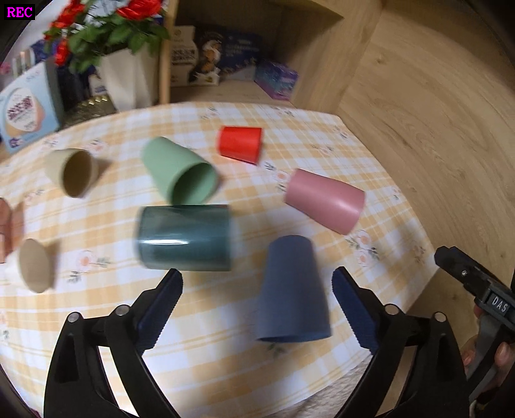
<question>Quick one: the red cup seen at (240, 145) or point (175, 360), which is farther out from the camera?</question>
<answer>red cup seen at (240, 145)</answer>
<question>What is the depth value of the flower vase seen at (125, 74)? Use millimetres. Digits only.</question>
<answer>280</answer>
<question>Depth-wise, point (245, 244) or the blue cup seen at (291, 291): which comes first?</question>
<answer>blue cup seen at (291, 291)</answer>
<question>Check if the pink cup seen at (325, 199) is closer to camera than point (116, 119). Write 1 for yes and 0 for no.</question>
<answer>1</answer>
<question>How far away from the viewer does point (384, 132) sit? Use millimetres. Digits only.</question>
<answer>440</answer>
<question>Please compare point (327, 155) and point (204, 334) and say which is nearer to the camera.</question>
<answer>point (204, 334)</answer>
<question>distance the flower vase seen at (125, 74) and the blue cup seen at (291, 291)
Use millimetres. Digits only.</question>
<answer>501</answer>
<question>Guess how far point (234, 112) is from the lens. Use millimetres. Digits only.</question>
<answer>429</answer>
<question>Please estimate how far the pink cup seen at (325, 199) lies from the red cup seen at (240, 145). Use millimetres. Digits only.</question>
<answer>149</answer>
